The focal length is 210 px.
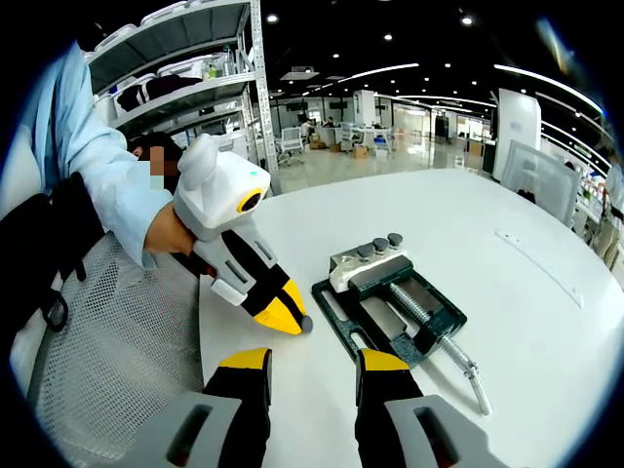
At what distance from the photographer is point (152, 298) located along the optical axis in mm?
210

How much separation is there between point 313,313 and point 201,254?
13.7 cm

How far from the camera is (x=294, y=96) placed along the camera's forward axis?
15.039 feet

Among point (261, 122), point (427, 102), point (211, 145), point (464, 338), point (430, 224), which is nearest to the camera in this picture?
point (211, 145)

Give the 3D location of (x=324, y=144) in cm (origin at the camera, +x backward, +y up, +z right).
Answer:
(-470.8, 261.0, 23.2)

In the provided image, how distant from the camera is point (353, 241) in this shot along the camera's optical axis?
13.45 inches

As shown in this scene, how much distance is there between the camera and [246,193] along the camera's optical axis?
15.1 cm

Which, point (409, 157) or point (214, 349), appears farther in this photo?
point (409, 157)

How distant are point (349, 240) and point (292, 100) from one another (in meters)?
5.986

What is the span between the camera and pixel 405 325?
173 mm

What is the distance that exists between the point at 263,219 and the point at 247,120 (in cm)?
124.1

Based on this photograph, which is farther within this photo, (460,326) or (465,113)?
(465,113)

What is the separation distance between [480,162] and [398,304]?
18.459 ft

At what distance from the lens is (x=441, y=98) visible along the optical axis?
13.069ft

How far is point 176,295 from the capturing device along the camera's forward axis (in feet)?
0.815

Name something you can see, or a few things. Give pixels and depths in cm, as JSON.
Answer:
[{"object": "small dark rubber stopper", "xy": [307, 327], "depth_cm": 20.6}]

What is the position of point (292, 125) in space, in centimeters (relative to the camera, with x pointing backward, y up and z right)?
(-497.1, 343.4, -63.9)

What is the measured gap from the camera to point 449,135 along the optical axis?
4.393 metres
